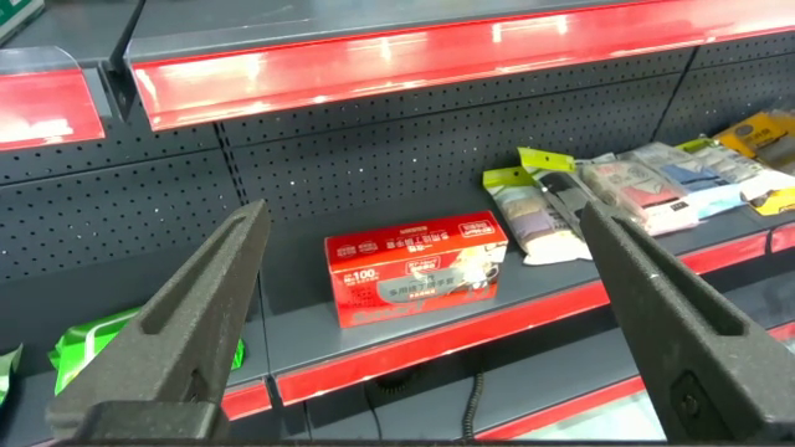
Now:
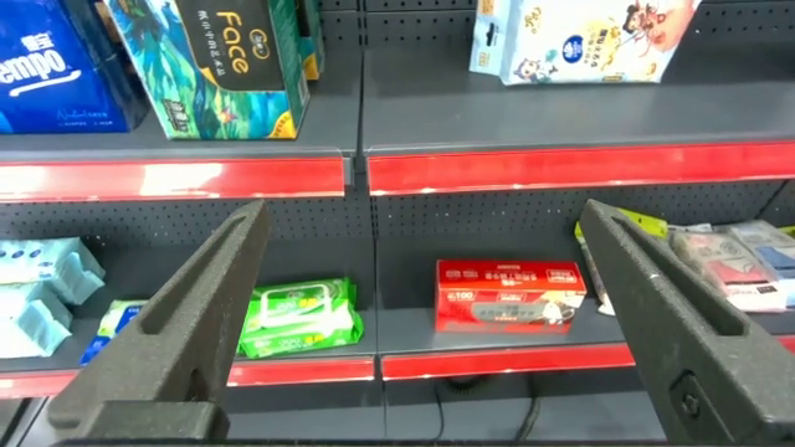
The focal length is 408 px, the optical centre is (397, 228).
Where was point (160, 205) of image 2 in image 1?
out of view
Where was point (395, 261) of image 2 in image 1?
[282, 254]
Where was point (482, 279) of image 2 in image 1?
[383, 251]
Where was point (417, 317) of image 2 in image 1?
[317, 316]
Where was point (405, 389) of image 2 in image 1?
[330, 401]
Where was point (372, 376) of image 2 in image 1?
[268, 405]
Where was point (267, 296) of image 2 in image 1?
[97, 330]
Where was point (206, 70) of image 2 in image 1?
out of view
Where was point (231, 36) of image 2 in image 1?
out of view
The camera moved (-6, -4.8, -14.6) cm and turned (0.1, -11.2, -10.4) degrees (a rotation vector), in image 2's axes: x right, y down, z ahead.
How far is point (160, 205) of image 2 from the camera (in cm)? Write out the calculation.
Same point in image 1: out of view, so can't triangulate
Estimated depth: about 87.0 cm
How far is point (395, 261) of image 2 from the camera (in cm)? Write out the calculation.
Same point in image 1: (282, 254)
Lens distortion: small
With the camera's turn undone = (282, 254) rotated by (-0.1, 11.2, 10.4) degrees = (361, 240)
Shift in x = 361 - 395 = -34 px
Pixels from centre = 361 - 397 = -36 px
Depth = (focal length * move right - pixels from centre * move ahead) / shift = (408 * (-6) - (-36) * (-14.6)) / (-34) = (-2448 - 525.6) / (-34) = -2973.6 / (-34) = 87.5 cm
